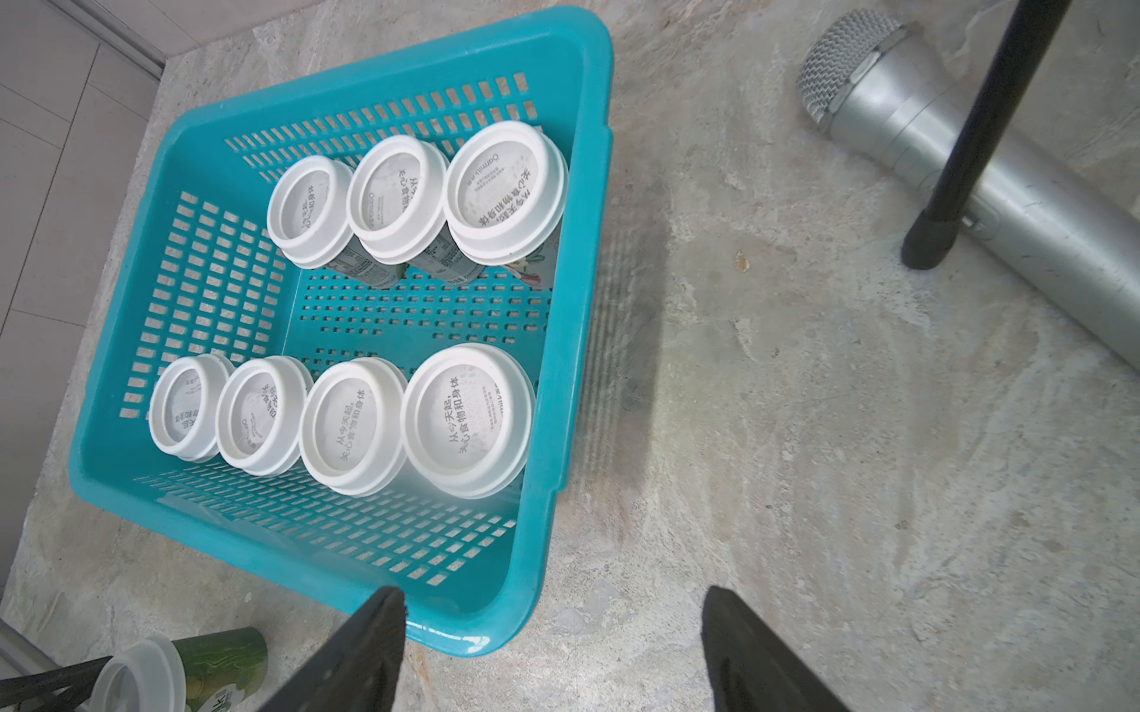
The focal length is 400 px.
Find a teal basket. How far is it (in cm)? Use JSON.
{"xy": [208, 290], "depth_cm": 32.8}
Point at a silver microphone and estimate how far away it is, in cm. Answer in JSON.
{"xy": [880, 95], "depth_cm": 19.1}
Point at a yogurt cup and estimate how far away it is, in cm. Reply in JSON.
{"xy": [508, 176], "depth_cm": 22.8}
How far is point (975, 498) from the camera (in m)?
0.183
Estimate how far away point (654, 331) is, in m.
0.250
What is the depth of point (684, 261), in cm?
25.1
